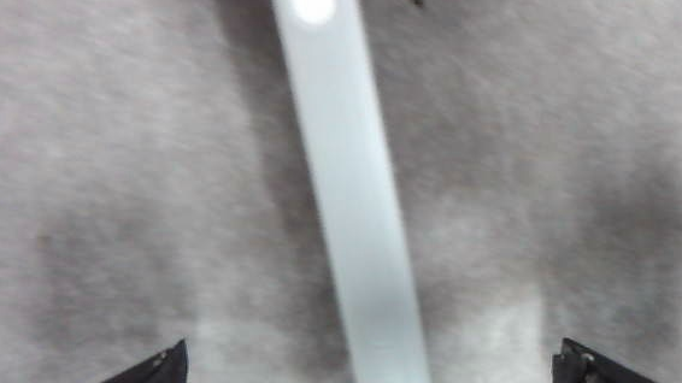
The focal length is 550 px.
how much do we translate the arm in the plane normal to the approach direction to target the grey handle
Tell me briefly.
Approximately 6 mm left and 34 mm up.
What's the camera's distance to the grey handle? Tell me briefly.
Somewhere near 130 mm.
